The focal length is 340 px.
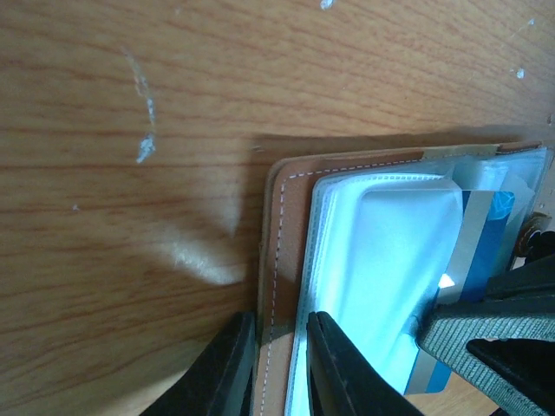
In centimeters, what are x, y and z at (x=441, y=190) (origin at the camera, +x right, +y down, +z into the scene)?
(5.3, -0.6, 10.7)

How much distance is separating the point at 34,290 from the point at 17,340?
0.035 ft

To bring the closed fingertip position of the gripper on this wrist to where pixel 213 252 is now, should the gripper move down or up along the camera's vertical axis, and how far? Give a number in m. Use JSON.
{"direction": "up", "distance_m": 0.024}

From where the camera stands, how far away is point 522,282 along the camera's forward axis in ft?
0.396

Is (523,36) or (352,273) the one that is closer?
(352,273)

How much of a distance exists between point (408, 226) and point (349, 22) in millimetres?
60

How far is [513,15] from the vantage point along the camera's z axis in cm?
11.9

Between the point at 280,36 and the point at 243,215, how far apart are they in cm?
4.2

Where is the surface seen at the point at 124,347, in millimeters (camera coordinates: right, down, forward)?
(-35, 32, 78)

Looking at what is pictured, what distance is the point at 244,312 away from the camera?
9.0 centimetres

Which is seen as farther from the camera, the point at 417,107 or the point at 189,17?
the point at 417,107

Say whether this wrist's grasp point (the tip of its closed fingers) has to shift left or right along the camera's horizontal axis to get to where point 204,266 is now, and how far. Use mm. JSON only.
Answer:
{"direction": "left", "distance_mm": 18}

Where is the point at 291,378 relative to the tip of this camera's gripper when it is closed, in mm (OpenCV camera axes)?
(4, 17, 8)

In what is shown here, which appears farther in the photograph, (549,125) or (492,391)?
(549,125)

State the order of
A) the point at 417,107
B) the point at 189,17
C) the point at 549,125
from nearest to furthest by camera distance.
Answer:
the point at 189,17 < the point at 417,107 < the point at 549,125

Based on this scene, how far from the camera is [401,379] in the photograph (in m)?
0.133

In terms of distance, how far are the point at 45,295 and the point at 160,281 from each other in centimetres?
2.2

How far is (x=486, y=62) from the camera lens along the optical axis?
0.120 m

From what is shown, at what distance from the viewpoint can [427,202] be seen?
0.343 ft

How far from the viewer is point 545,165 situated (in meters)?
0.147

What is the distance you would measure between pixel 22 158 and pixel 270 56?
0.051m

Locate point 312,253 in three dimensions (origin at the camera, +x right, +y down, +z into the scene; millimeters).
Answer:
(10, 12, 89)

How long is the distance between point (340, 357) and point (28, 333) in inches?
2.41

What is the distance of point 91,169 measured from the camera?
6.2 centimetres

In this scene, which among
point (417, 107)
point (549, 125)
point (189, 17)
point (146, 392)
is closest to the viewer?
point (189, 17)

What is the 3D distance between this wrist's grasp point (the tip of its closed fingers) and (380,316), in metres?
0.040

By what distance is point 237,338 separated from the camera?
0.250 feet
